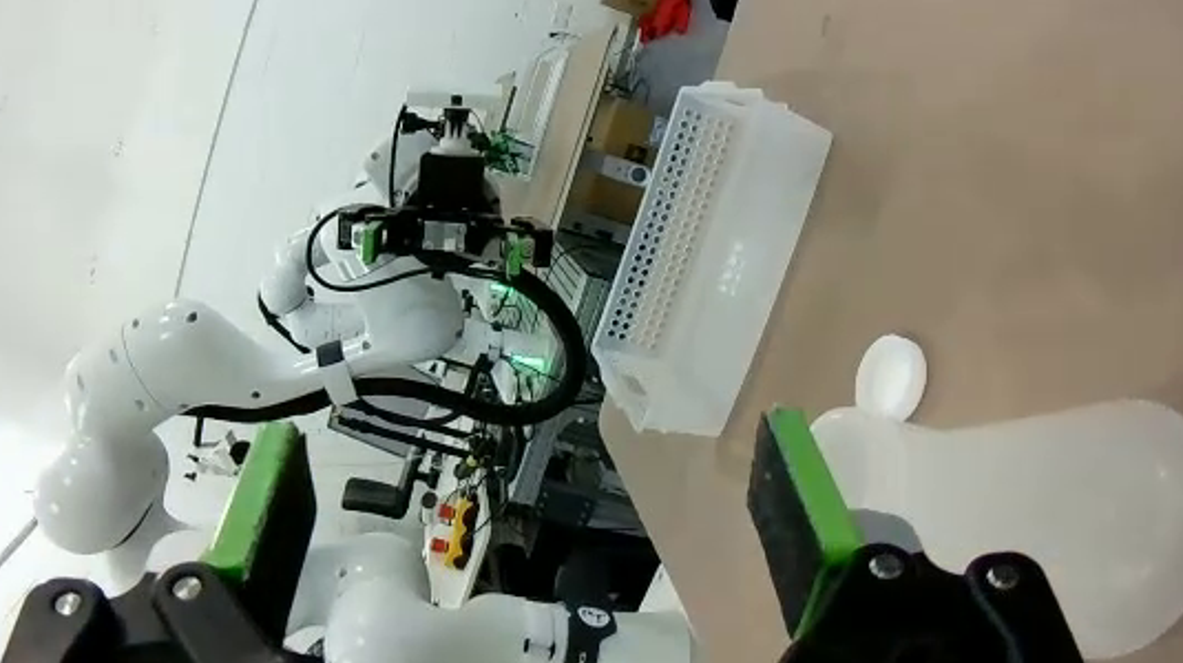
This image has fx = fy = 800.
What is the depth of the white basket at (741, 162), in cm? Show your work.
Real size ≈ 27.5 cm
Edge pixels: (648, 426), (762, 96)
Size in pixels = √((762 - 648)² + (426 - 96)²) = 349 px
Depth = focal length · real size / size in pixels = 800 · 27.5 / 349 = 63.0 cm
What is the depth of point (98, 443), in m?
0.69
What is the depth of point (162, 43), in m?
3.92
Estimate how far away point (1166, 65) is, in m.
0.28
